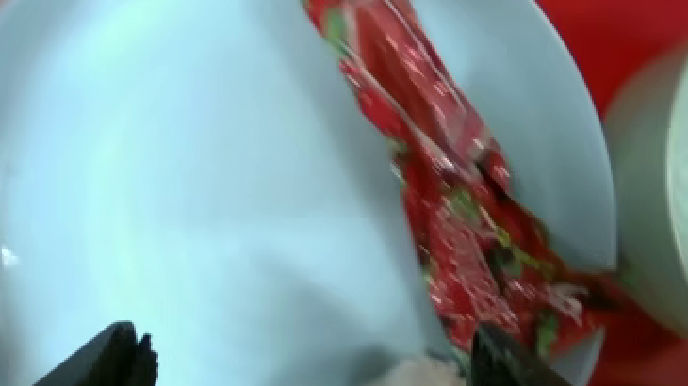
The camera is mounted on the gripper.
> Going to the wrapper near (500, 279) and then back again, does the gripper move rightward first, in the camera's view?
yes
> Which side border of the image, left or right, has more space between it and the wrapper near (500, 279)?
left
